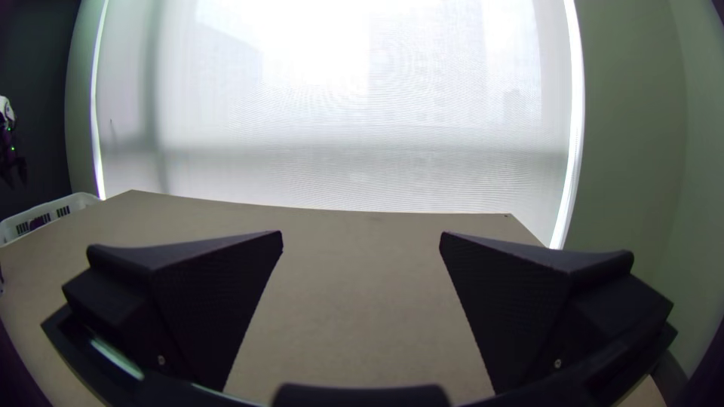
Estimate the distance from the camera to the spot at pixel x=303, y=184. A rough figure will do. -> About 0.67 meters.
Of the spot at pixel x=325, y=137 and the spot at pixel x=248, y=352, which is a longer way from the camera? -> The spot at pixel x=325, y=137.
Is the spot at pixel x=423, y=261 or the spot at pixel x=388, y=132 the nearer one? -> The spot at pixel x=423, y=261.
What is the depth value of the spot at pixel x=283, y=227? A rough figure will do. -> About 0.48 meters.
